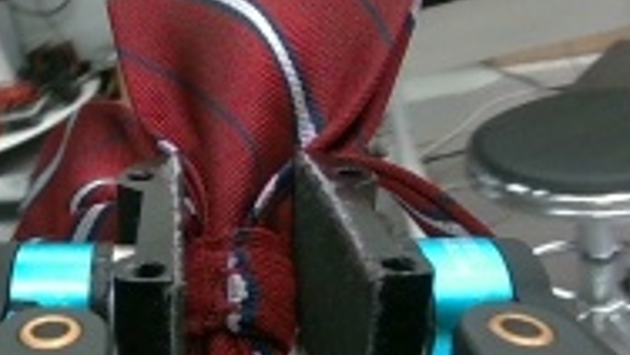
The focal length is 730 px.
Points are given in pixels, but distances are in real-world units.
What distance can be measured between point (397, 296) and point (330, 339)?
0.053ft

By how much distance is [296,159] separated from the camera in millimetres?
113

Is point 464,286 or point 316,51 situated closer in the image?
point 464,286

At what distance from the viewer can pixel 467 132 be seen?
2.095 m

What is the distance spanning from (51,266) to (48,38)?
3.320m

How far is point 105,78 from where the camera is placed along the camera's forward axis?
302.9 cm

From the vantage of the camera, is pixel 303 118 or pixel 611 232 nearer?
pixel 303 118

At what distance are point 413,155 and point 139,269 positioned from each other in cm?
178.3

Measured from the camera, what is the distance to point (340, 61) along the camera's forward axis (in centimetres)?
12.0

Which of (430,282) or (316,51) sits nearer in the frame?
(430,282)

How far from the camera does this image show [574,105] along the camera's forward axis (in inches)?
44.62

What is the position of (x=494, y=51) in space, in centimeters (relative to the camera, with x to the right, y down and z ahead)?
(39.3, -28.5, 177.7)

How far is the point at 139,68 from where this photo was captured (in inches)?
4.82

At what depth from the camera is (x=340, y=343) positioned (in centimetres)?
8.8

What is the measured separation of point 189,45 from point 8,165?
274.7 cm

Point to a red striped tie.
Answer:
(242, 293)

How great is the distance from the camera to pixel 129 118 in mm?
127

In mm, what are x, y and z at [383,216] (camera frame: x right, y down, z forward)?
(8, 5, 91)
